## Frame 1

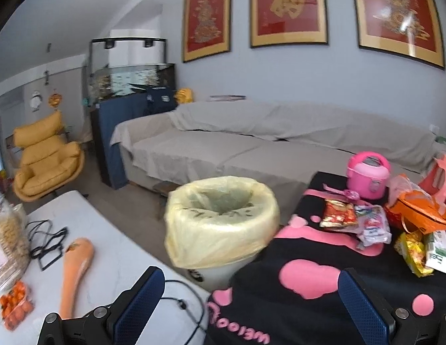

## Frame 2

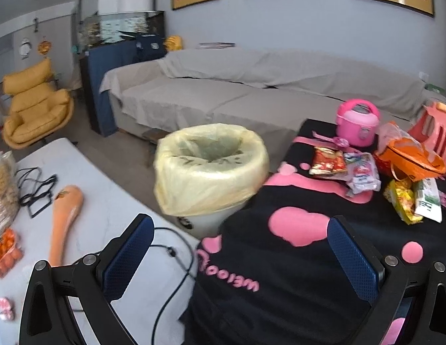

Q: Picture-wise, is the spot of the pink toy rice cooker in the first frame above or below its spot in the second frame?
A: Below.
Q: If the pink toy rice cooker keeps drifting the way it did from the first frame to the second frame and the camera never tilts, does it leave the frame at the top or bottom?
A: Top.
